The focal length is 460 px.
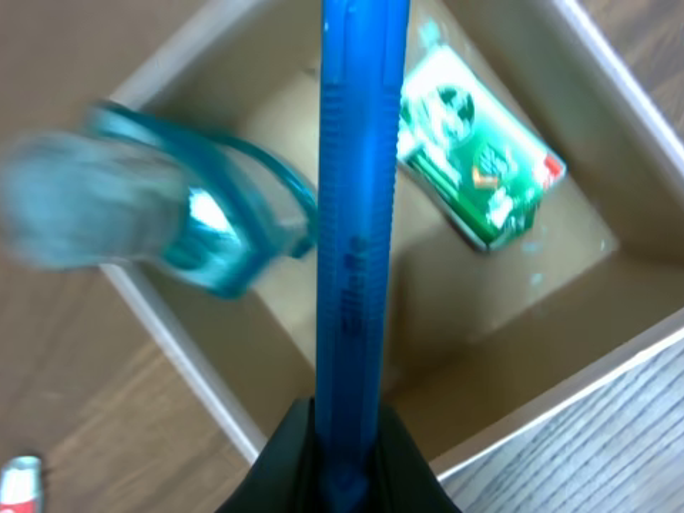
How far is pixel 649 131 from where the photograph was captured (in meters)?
0.155

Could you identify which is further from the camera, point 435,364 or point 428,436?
point 435,364

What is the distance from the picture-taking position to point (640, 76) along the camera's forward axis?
0.236 meters

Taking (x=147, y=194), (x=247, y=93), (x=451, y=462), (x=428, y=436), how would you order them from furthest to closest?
(x=247, y=93) → (x=428, y=436) → (x=451, y=462) → (x=147, y=194)

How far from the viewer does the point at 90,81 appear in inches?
11.20

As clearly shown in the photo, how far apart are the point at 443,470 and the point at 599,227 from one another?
0.525ft

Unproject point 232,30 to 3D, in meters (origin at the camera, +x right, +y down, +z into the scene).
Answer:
(-0.042, -0.086, 0.176)

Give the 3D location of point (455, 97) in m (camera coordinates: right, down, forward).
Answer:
(0.055, -0.077, 0.225)

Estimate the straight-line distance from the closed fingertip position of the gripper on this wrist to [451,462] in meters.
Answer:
0.096

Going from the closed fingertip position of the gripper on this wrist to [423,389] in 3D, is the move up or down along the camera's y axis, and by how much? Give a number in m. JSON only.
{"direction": "down", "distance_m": 0.041}

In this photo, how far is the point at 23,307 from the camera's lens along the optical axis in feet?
1.027

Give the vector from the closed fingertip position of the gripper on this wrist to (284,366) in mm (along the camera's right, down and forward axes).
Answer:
(-30, 27, 159)

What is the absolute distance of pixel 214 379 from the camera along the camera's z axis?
0.193 metres

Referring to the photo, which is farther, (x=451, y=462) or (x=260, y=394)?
(x=260, y=394)

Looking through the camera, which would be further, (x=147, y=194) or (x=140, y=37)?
(x=140, y=37)

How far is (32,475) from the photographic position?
1.017ft

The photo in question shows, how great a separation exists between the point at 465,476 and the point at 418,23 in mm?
263

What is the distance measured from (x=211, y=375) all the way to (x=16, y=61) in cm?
25.1

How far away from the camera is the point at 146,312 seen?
0.610 ft

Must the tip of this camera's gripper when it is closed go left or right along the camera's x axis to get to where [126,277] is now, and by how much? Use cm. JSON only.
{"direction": "left", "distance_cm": 8.6}

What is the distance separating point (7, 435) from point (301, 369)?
9.20 inches

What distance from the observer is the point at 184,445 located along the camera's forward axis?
0.306m

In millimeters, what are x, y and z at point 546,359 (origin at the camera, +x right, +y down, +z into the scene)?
(87, 44, 196)

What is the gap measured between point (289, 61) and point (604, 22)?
162 millimetres

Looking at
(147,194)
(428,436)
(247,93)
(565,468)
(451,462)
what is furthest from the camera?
(565,468)

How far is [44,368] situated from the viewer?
0.316m

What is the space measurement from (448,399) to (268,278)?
0.405 ft
